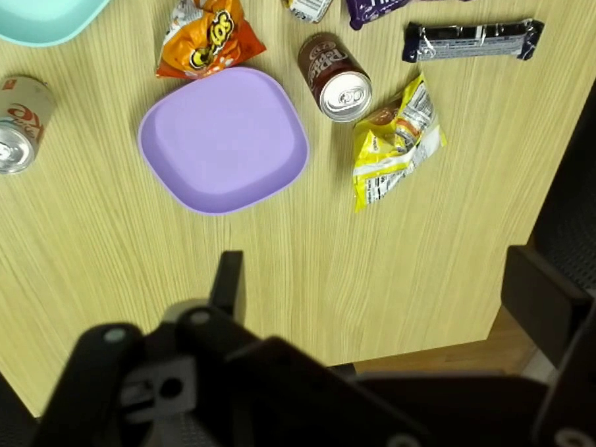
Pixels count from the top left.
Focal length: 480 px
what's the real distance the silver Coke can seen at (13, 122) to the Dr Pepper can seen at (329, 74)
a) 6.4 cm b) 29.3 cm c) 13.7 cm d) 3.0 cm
b
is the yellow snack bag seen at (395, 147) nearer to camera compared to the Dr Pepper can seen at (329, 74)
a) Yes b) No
b
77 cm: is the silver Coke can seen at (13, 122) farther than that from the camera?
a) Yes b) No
b
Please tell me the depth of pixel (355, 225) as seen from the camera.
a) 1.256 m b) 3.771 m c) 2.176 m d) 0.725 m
d
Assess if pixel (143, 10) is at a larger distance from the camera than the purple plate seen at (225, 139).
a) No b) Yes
a
